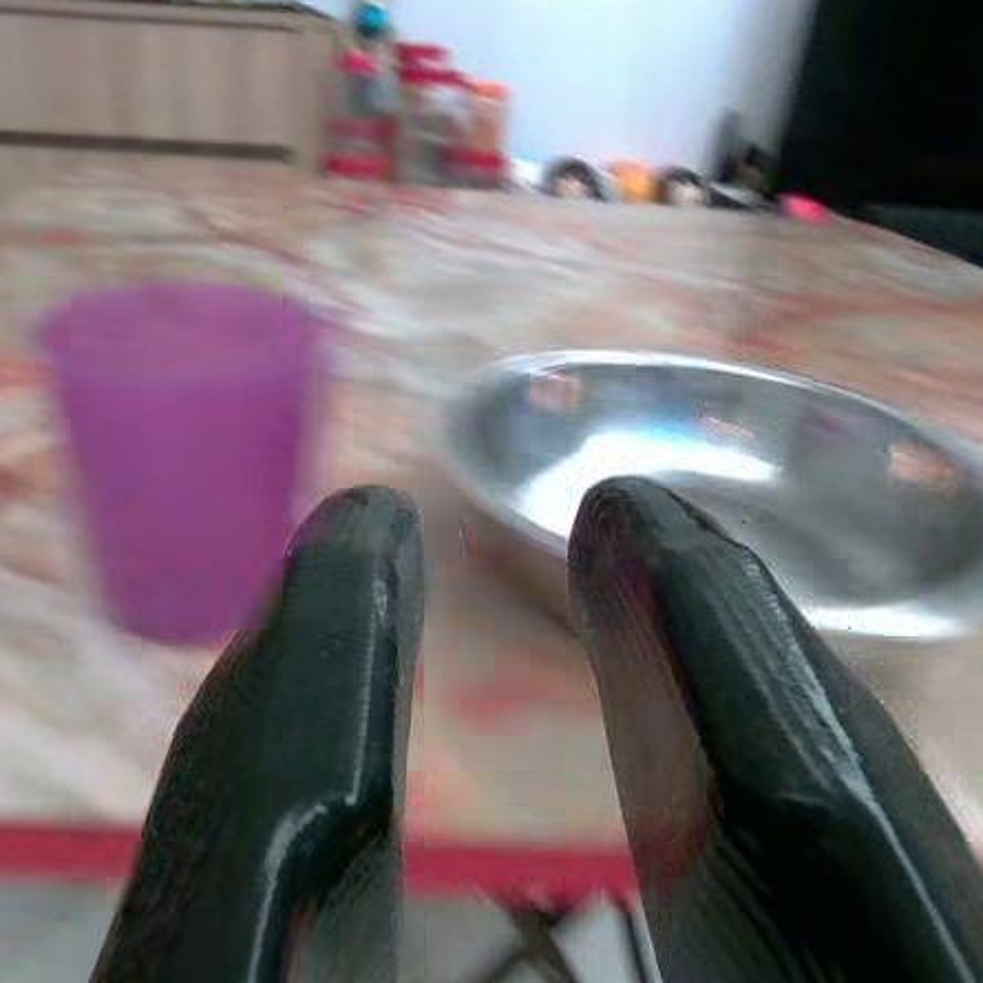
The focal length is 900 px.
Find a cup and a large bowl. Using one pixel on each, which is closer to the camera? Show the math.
Cup: pixel (175, 464), depth: about 21.1 cm
Large bowl: pixel (889, 524), depth: about 28.5 cm
Depths: 21.1 < 28.5
Closer: cup
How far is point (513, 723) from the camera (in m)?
0.224
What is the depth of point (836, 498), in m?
0.303
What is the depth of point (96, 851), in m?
0.192
